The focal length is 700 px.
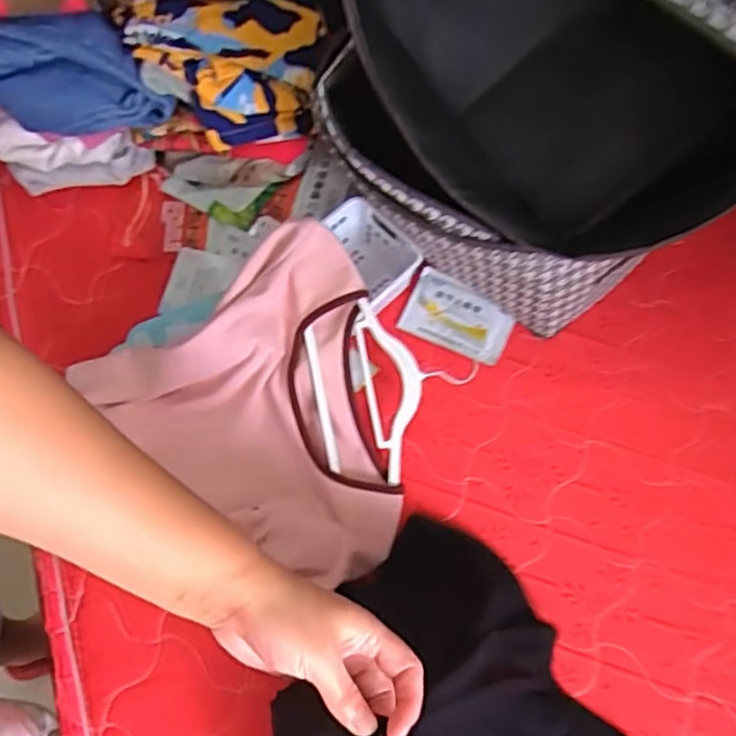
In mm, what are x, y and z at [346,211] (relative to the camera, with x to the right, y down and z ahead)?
(-25, -194, 897)

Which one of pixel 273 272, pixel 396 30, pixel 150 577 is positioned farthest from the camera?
pixel 273 272

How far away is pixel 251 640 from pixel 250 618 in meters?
0.01

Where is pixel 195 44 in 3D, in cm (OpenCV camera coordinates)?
(-20.6, -38.7, 89.2)

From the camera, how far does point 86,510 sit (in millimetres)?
375

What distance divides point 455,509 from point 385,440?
0.12 m

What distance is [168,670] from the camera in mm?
776

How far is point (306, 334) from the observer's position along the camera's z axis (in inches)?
32.13

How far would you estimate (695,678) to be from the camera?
0.73 m

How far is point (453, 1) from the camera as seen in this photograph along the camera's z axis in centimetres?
74.0

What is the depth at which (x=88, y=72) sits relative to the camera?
90.6 cm

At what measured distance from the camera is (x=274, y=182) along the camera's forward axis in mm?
994

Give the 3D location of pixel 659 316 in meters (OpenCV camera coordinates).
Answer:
(0.376, -0.066, 0.894)

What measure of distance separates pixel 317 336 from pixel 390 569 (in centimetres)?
28.0

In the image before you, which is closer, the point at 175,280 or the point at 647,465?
the point at 647,465

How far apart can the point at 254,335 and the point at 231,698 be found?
1.340 feet

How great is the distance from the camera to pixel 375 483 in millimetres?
833

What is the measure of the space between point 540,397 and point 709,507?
237 mm

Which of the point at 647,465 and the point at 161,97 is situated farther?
the point at 161,97

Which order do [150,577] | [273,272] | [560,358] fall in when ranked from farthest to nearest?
[560,358], [273,272], [150,577]

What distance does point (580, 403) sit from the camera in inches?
33.94

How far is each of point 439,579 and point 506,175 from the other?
0.46 meters

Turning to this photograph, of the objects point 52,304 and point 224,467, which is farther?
point 52,304
